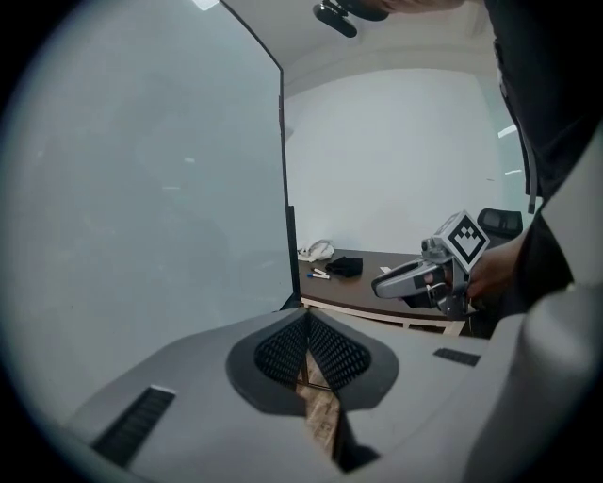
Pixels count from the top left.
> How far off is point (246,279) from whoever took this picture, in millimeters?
Roughly 288 millimeters from the viewpoint.
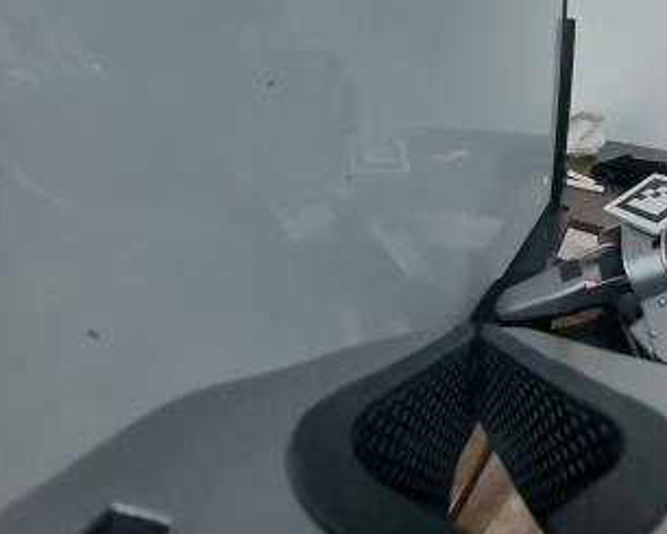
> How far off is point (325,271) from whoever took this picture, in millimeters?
Roughly 155 millimeters from the viewpoint.
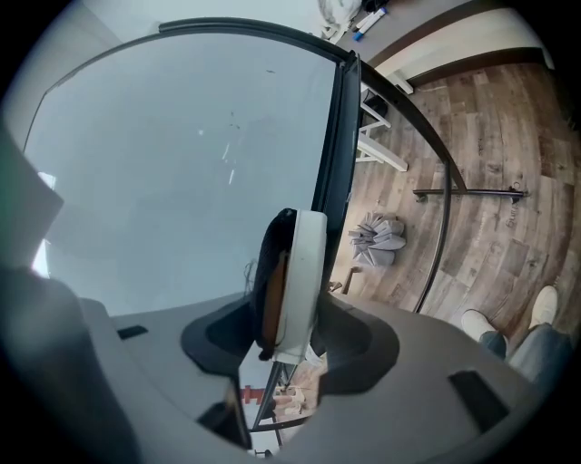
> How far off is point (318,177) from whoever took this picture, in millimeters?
Roughly 143 millimeters from the viewpoint.
